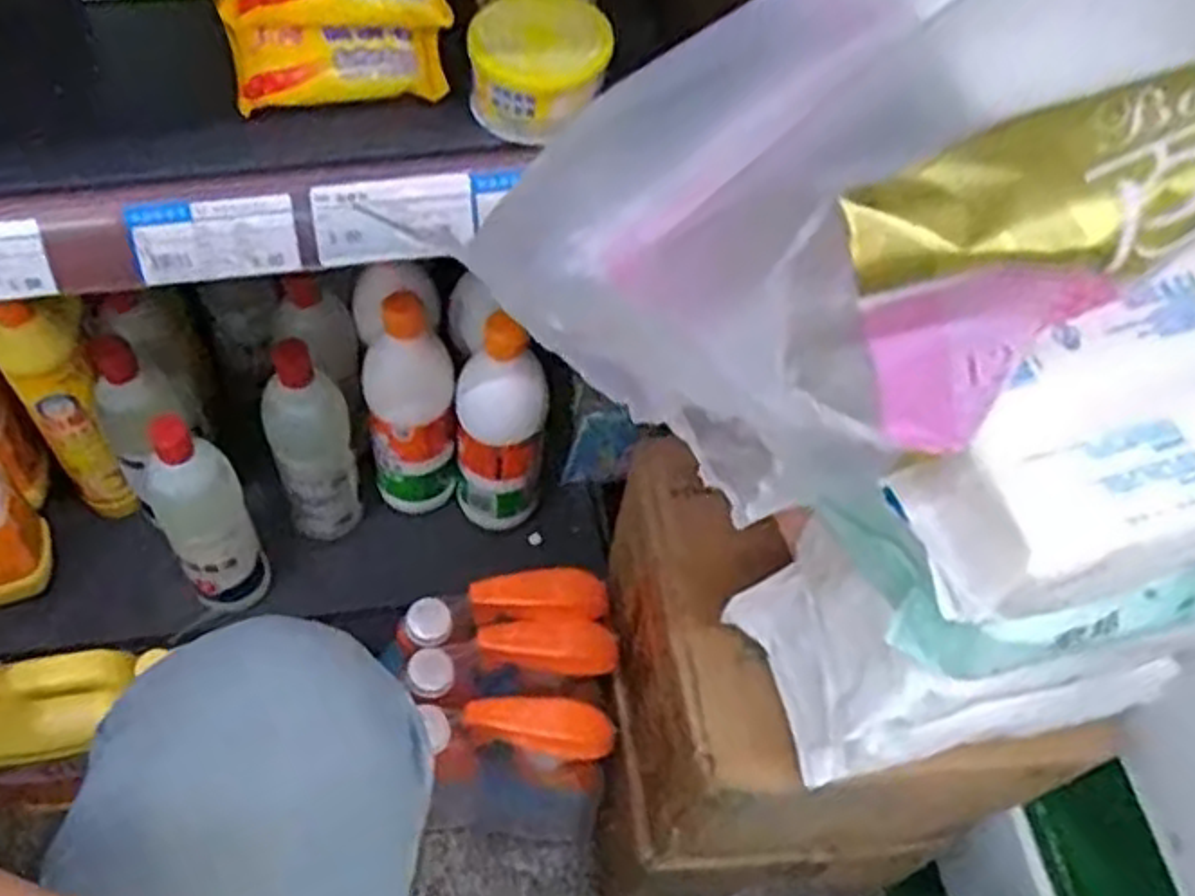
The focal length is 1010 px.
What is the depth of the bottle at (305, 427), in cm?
80.5
